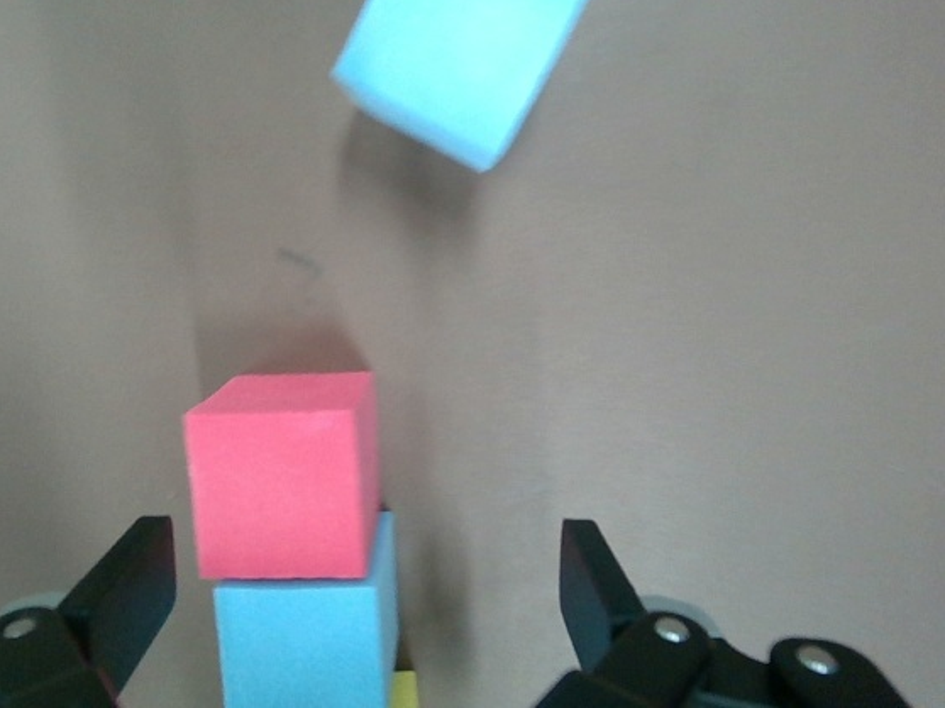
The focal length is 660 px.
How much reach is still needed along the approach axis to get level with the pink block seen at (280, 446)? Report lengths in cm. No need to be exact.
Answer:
roughly 6 cm
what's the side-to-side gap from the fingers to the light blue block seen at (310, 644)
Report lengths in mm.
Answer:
left by 24 mm
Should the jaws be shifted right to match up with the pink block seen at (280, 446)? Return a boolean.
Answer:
false
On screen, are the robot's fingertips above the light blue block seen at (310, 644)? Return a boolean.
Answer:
true
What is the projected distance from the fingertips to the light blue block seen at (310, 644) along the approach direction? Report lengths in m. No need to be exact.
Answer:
roughly 0.06 m
